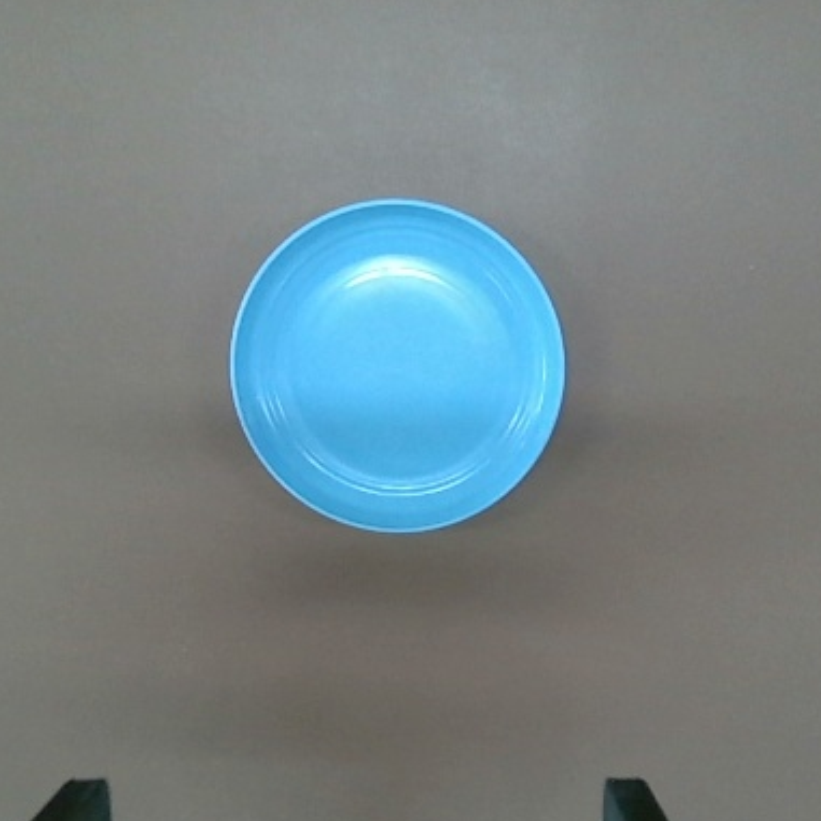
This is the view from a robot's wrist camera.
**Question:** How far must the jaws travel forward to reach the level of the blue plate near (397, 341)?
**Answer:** Roughly 352 mm

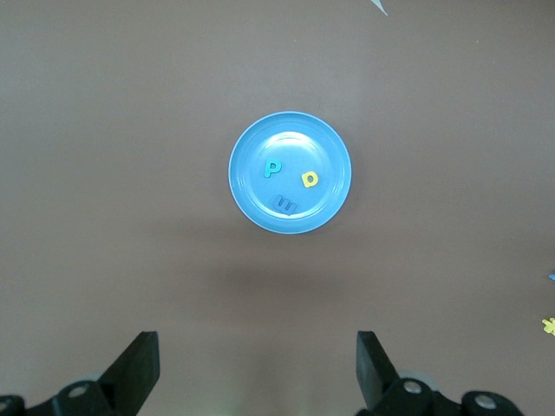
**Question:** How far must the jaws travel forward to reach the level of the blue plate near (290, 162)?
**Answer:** Roughly 402 mm

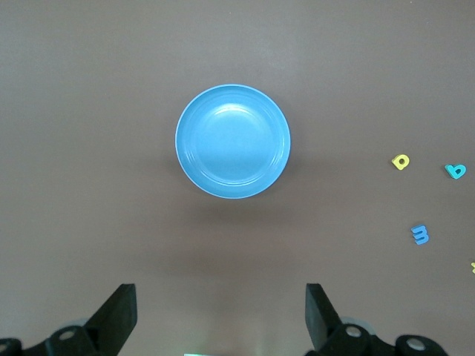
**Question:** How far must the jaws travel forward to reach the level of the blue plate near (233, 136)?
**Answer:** Roughly 353 mm

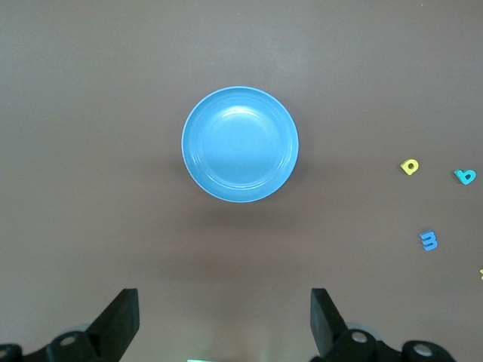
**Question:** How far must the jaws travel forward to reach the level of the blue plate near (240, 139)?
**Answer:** Roughly 355 mm

